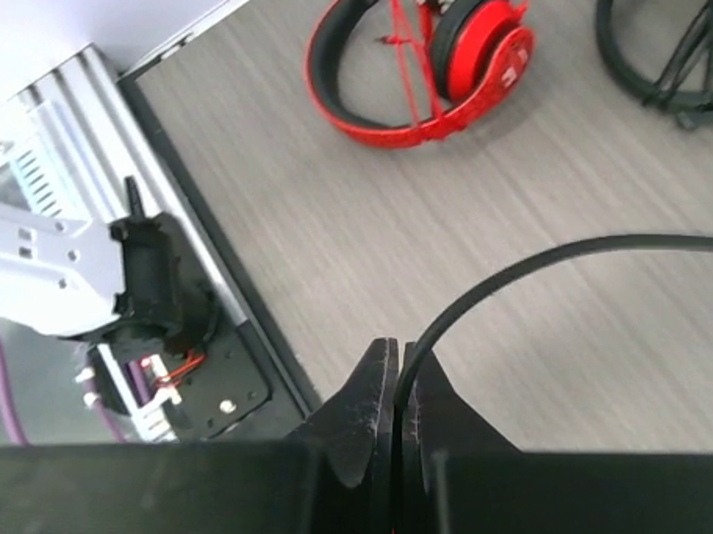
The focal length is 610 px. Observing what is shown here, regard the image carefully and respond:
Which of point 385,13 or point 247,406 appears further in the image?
point 385,13

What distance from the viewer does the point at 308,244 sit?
0.536 m

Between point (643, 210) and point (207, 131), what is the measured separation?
0.395m

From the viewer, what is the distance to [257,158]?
570 mm

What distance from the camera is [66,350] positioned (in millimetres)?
578

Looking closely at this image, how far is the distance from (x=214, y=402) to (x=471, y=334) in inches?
8.52

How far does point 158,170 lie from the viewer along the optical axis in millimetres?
592

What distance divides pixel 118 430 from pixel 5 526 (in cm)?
54.8

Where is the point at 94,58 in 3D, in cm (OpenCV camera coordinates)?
(-26.4, -21.1, 64.7)

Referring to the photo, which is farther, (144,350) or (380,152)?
(380,152)

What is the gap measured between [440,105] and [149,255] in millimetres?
239

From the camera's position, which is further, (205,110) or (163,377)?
(205,110)

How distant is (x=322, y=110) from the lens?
0.519m

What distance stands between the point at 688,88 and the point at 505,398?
0.293 metres

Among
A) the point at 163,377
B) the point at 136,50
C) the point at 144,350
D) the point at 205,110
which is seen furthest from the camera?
the point at 136,50

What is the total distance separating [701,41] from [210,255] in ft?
1.490

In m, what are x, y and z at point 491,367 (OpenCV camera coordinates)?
(0.106, 0.079, 0.469)

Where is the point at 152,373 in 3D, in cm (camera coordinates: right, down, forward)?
(-17.5, 9.3, 54.2)

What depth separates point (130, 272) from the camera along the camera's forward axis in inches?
15.85

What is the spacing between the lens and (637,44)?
50.0cm

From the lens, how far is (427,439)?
0.273ft

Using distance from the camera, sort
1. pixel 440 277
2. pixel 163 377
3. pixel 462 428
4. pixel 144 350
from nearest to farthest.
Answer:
pixel 462 428
pixel 144 350
pixel 440 277
pixel 163 377

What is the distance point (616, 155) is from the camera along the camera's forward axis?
1.584ft
